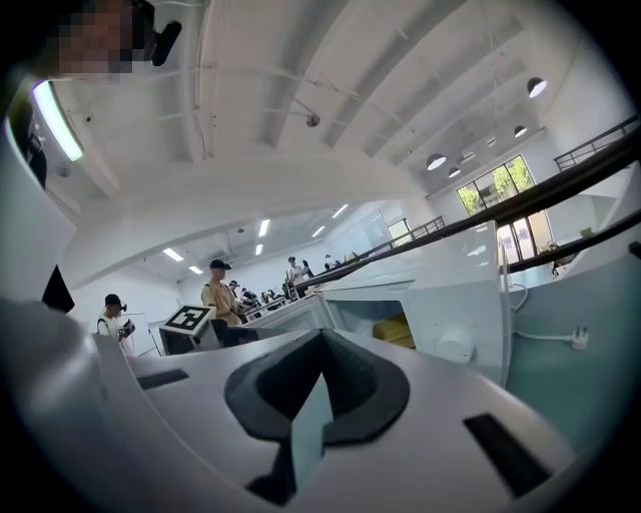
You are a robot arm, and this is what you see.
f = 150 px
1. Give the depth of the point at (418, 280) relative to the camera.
17.3 centimetres
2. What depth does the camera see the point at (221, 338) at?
16.1 centimetres
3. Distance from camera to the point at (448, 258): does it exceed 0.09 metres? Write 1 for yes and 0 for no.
1
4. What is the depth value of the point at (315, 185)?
281.4 centimetres
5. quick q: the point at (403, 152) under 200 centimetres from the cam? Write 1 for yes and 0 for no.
0
